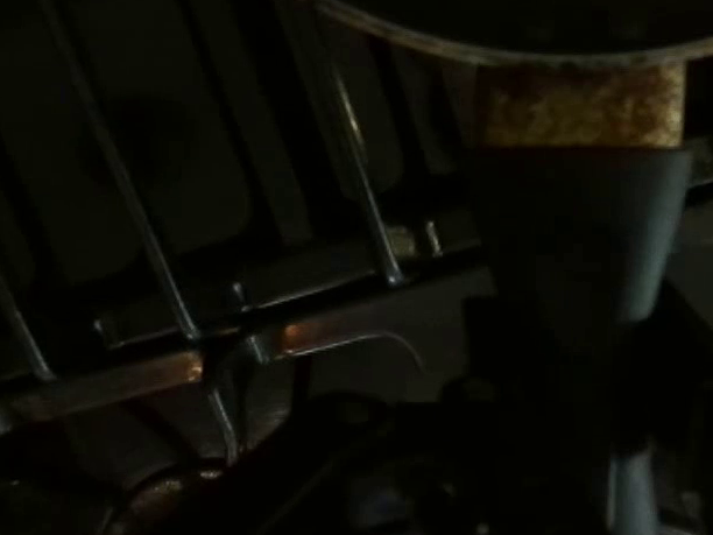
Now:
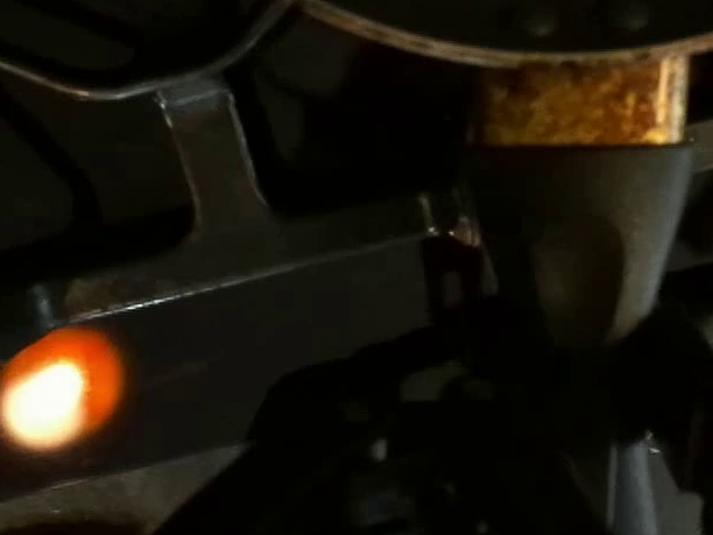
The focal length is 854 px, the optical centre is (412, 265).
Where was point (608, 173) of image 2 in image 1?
moved
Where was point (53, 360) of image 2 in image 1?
out of view
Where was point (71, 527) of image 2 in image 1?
out of view
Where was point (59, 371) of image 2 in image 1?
out of view
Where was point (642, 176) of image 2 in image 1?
moved
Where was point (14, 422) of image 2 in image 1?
out of view
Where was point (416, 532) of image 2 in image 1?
on the gripper
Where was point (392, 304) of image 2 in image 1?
out of view
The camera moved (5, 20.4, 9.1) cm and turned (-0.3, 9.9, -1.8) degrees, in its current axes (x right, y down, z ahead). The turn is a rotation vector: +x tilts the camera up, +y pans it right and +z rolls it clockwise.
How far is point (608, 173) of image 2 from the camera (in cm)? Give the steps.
Same point in image 1: it moved, so can't triangulate
Estimated depth ≈ 16.0 cm
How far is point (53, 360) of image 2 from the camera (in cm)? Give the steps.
Same point in image 1: out of view, so can't triangulate
Estimated depth ≈ 28.2 cm
